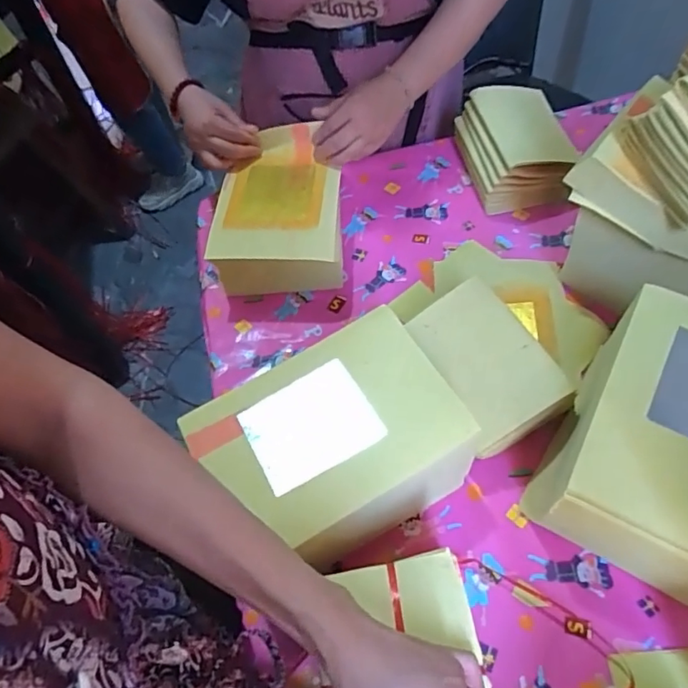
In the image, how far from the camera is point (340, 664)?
1.070ft

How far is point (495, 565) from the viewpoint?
53.1 centimetres

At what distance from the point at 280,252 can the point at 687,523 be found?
472 mm

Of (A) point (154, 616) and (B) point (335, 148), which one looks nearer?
(A) point (154, 616)

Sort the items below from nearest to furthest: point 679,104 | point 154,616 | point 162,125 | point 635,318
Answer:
point 154,616 → point 679,104 → point 635,318 → point 162,125

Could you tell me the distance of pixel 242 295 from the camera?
2.395 ft

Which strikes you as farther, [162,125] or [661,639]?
[162,125]

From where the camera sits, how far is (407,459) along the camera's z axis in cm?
46.7

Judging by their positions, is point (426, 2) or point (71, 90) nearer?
point (426, 2)

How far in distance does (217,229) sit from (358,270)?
0.632ft

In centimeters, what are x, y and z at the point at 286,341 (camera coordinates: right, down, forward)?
(-7.3, -0.3, 68.7)

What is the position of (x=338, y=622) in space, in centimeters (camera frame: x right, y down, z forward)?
(-0.3, 17.1, 33.5)

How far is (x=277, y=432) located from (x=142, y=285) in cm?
136.1

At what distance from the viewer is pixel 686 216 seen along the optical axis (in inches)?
19.53

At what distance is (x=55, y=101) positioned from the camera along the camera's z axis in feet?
5.690

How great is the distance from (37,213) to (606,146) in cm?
172.2

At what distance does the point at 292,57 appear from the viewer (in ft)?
2.607

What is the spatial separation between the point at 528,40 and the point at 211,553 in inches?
50.32

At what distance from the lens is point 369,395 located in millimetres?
505

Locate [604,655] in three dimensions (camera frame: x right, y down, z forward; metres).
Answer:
(0.232, 0.277, 0.485)

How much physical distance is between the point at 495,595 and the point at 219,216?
1.767 ft

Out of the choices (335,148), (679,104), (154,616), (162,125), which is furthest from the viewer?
(162,125)

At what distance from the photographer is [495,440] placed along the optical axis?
531 mm
